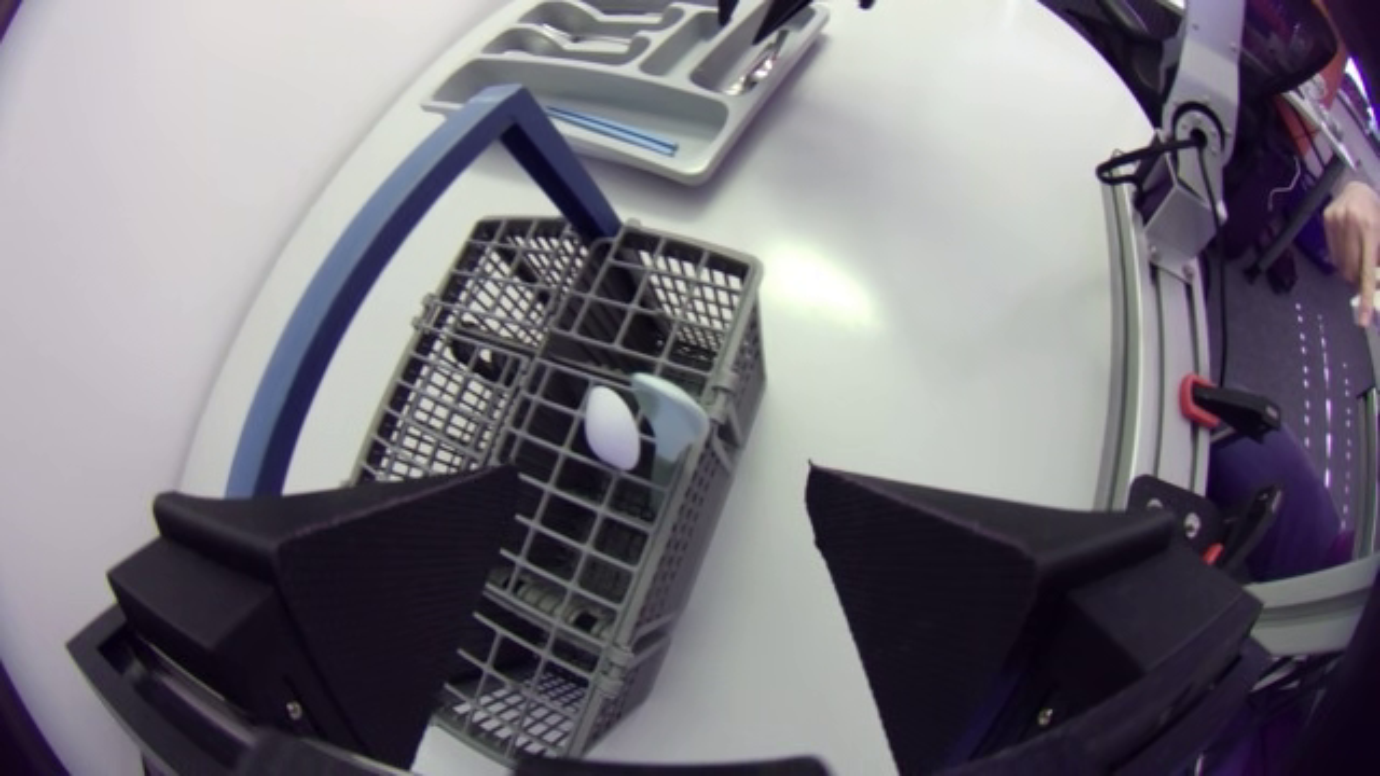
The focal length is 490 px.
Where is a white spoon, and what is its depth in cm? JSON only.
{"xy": [611, 423], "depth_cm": 14.3}
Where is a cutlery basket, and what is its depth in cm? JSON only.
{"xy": [645, 244], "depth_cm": 20.5}
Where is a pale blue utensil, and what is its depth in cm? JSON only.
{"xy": [671, 410], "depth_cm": 13.6}
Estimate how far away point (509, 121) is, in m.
0.13
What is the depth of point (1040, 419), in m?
0.24
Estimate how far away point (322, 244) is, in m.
0.48
